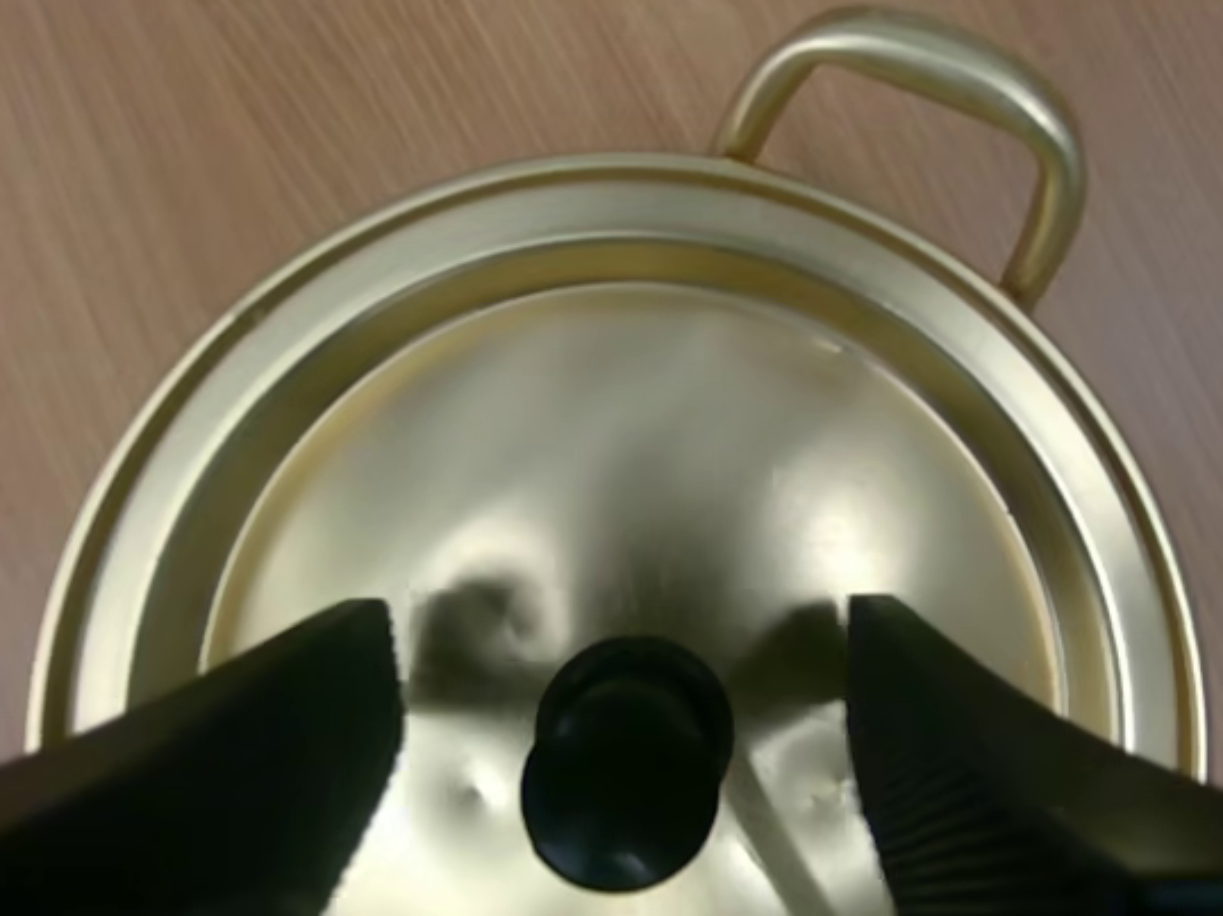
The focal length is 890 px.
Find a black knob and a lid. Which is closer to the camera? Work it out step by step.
Black knob: at (630, 760), depth ≈ 10.6 cm
Lid: at (655, 430), depth ≈ 14.0 cm
Depths: 10.6 < 14.0
Closer: black knob
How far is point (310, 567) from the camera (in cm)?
14.0
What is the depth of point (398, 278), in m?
0.14
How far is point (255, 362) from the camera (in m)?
0.13
